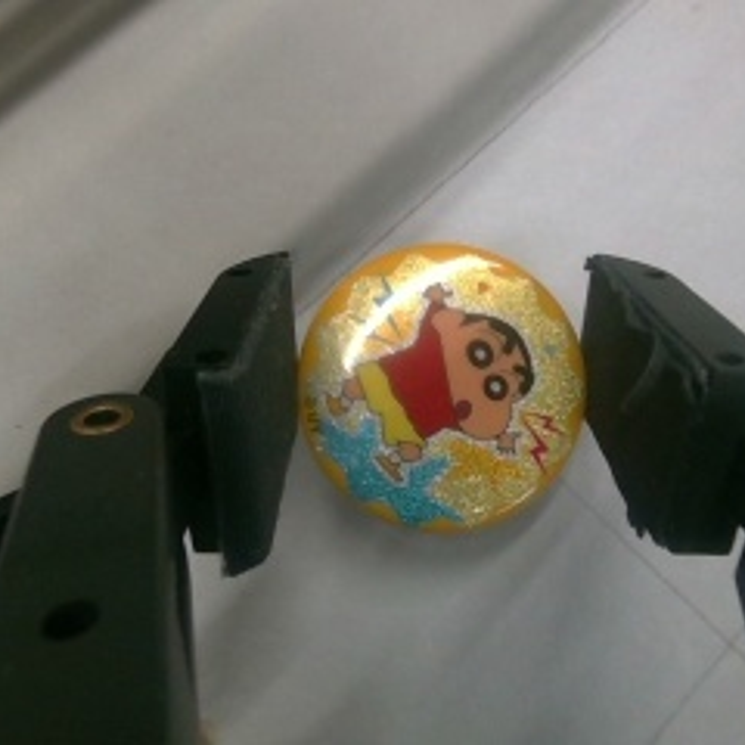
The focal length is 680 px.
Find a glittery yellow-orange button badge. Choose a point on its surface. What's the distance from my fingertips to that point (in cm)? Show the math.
Where the fingertips would meet: at (424, 343), depth ≈ 10.8 cm
Glittery yellow-orange button badge: at (442, 377), depth ≈ 9.2 cm
Ahead = object depth − fingertip depth = 9.2 − 10.8 = -1.6 cm
Right of the fingertips ≈ 0.2 cm
Down from the fingertips ≈ 0.5 cm
Straight-line distance = √(ahead² + right² + down²) = √((-1.6)² + 0.2² + 0.5²) = 1.7 cm
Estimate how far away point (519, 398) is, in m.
0.09
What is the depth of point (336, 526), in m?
0.12
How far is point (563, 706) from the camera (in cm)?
10.9
